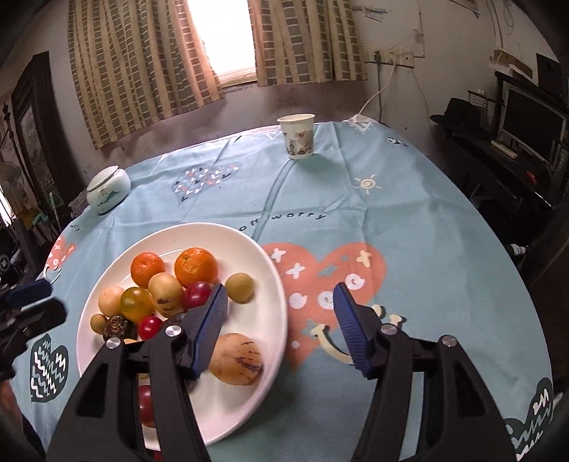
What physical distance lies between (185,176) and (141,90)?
75.5 cm

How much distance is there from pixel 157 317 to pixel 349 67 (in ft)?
3.24

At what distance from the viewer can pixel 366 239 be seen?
0.23m

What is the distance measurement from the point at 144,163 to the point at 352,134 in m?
0.64

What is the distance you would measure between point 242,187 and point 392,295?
0.29m

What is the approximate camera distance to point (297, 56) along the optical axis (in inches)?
25.38

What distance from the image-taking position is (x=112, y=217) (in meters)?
0.39

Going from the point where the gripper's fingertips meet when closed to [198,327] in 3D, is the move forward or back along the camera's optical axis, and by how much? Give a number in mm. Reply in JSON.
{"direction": "back", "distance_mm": 50}

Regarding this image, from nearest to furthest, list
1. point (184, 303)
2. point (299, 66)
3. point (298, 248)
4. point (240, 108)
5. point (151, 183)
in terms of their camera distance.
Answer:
point (184, 303)
point (298, 248)
point (151, 183)
point (299, 66)
point (240, 108)

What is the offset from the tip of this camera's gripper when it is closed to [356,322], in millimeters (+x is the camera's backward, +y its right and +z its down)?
(47, 30, 1)

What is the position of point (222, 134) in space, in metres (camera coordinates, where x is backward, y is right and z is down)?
(-1.009, -0.304, -0.500)

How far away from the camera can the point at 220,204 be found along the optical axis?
345 millimetres

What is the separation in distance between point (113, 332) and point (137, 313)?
41mm

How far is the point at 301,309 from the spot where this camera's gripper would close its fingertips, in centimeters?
7.2

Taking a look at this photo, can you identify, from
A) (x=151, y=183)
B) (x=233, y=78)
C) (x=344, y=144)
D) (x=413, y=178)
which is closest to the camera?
(x=413, y=178)

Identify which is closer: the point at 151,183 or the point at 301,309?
the point at 301,309

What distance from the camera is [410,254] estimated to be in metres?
0.20

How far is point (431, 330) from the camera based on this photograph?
0.14 metres

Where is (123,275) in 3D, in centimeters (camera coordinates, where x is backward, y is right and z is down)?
(-23.1, -20.9, 5.7)

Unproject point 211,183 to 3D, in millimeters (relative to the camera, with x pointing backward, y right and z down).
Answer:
(-406, -137, -95)

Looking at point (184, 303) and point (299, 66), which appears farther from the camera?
point (299, 66)

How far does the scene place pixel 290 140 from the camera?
1.284 feet

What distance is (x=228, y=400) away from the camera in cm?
12.8

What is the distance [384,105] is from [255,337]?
1121 millimetres

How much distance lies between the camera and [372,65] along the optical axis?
73.6cm

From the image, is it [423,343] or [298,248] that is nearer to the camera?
[423,343]

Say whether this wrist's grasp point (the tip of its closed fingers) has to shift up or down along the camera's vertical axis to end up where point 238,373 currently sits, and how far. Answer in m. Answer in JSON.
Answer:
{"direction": "down", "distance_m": 0.060}
